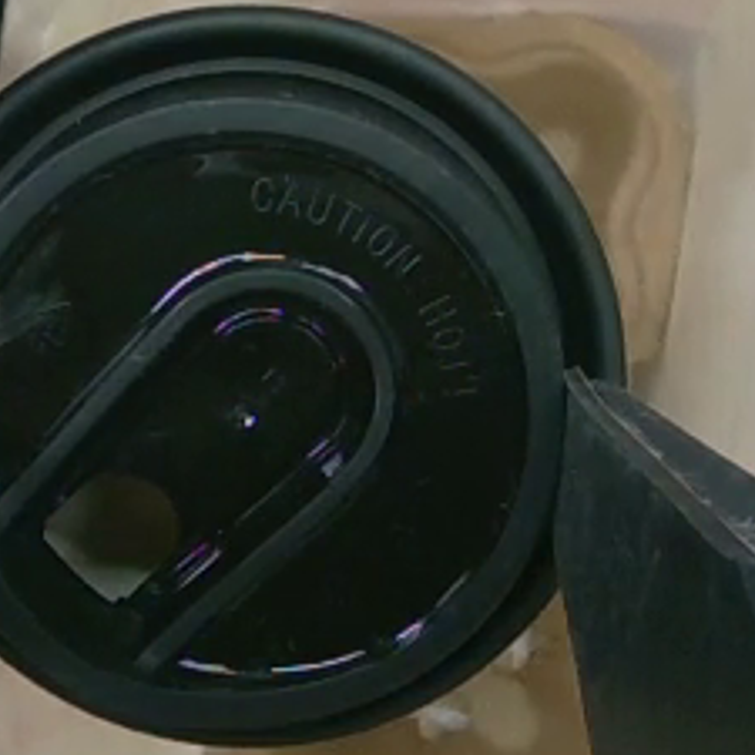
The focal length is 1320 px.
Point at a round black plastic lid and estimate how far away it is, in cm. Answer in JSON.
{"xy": [246, 293], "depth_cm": 14.0}
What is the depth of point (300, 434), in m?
0.145
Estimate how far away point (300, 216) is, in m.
0.141
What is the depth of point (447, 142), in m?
0.144
